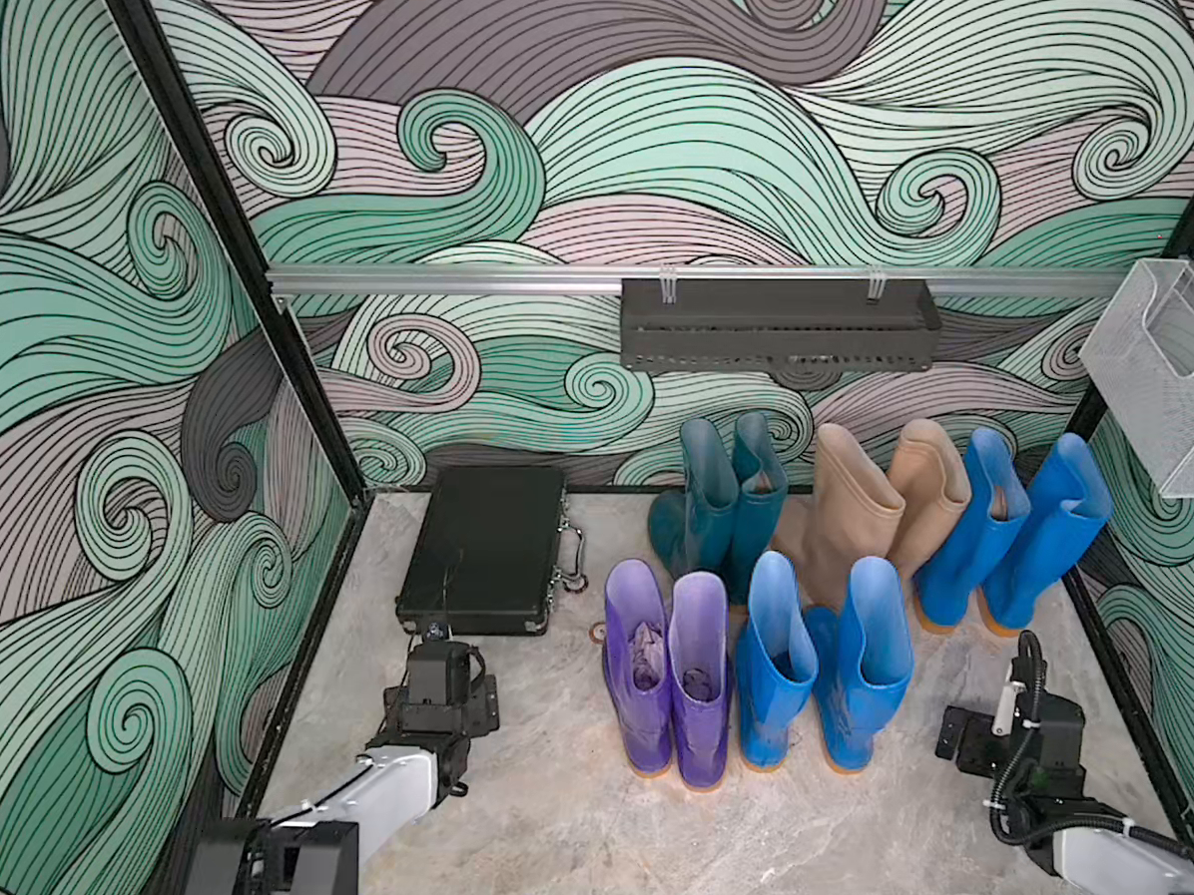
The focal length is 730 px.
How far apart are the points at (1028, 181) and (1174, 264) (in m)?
0.213
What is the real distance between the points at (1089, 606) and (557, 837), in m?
0.884
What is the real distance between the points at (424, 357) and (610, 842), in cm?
73.8
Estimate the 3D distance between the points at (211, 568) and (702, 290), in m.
0.714
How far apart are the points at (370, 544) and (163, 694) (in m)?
0.401
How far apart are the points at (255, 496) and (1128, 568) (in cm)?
124.8
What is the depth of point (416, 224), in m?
0.944
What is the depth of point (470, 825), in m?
0.882
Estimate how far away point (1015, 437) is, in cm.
120.8
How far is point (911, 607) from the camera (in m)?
1.071
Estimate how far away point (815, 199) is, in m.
0.908
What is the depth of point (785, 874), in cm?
83.9
